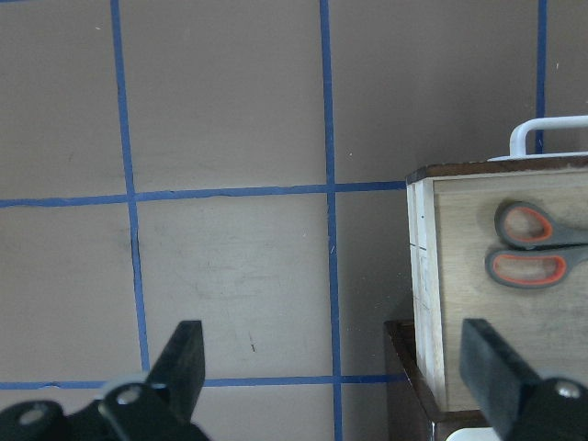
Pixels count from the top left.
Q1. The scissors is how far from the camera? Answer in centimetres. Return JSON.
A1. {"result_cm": 37.9}

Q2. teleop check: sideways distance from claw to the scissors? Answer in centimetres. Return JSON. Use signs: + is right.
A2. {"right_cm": 20.6}

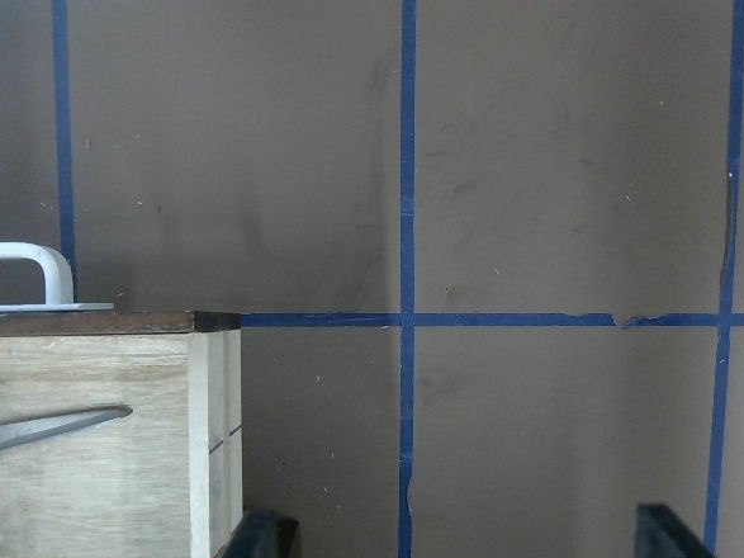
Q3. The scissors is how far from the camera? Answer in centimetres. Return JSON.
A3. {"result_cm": 31.5}

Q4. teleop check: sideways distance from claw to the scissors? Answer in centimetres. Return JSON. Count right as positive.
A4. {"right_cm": -21.5}

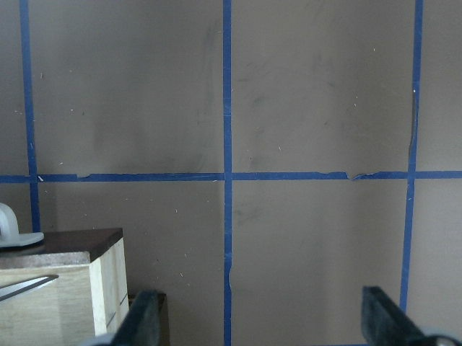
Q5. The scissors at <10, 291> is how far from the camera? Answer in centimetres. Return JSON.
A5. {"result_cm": 29.9}

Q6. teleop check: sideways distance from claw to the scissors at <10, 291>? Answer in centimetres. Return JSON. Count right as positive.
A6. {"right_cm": -21.2}

